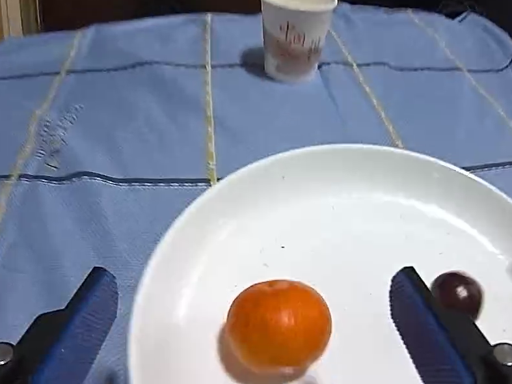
Compare the orange with the plate: which one is closer to the camera?
Answer:
The orange.
How wide is the orange where the fingers would close on it?
Answer:
0.045 metres.
